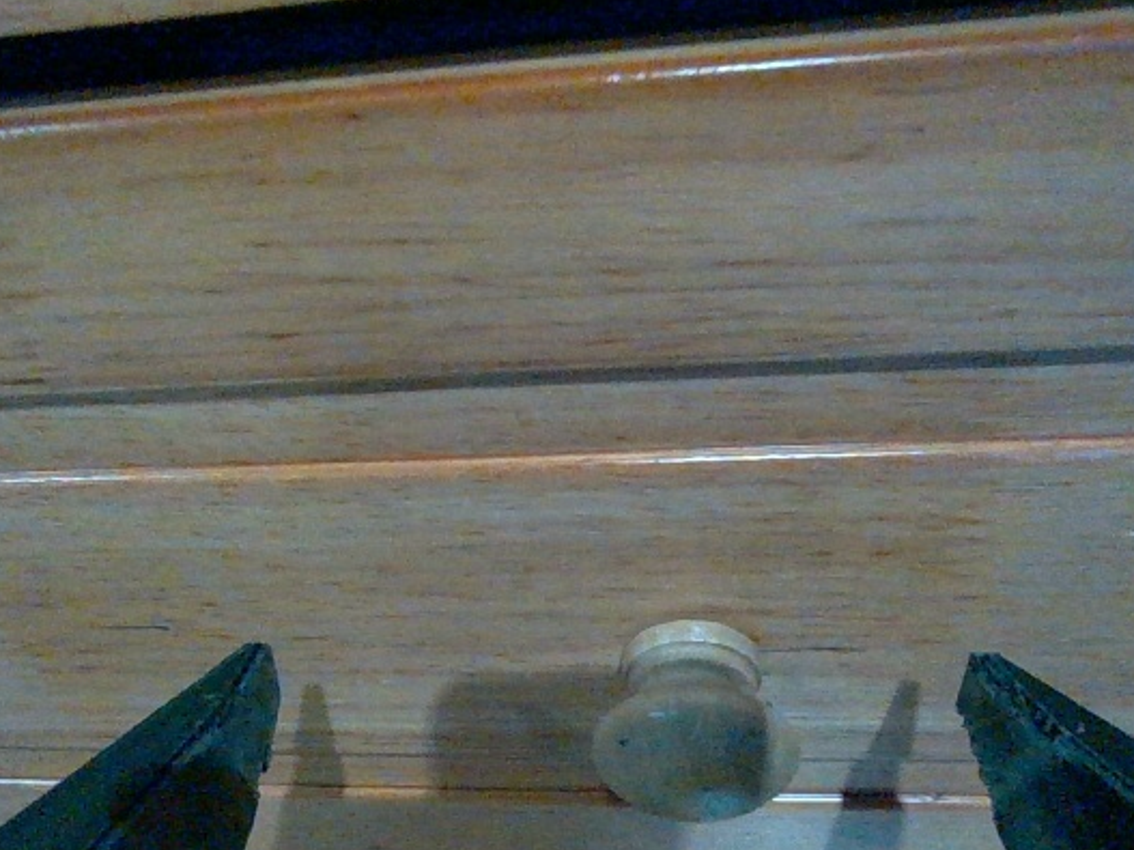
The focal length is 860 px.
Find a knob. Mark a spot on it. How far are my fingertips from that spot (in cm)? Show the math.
Where the fingertips would meet: at (614, 681), depth ≈ 10.2 cm
Knob: at (693, 732), depth ≈ 10.7 cm
Forward = object depth - fingertip depth = 10.7 - 10.2 = 0.5 cm
Right of the fingertips ≈ 1.0 cm
Down from the fingertips ≈ 0.7 cm
Total distance = √(forward² + right² + down²) = √(0.5² + 1.0² + 0.7²) = 1.3 cm
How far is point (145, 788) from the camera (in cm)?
7.4
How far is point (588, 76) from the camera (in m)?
0.072
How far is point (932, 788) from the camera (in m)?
0.132
